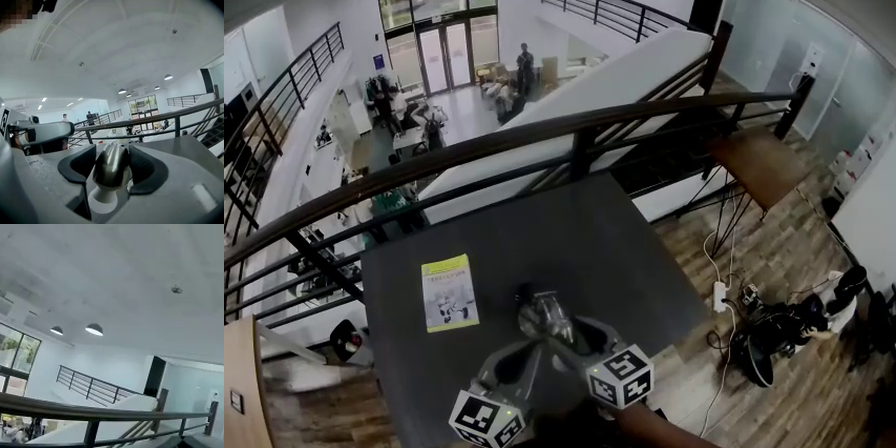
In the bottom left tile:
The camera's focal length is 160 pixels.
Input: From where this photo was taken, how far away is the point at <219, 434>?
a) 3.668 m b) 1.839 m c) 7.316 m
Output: a
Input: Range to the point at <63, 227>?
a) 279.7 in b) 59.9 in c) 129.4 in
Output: c
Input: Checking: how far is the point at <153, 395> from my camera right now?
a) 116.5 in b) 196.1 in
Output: b
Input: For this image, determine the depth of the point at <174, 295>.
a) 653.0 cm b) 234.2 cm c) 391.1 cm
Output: c
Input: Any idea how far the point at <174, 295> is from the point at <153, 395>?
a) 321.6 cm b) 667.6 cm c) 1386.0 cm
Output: a
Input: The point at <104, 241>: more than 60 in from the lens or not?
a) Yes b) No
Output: a
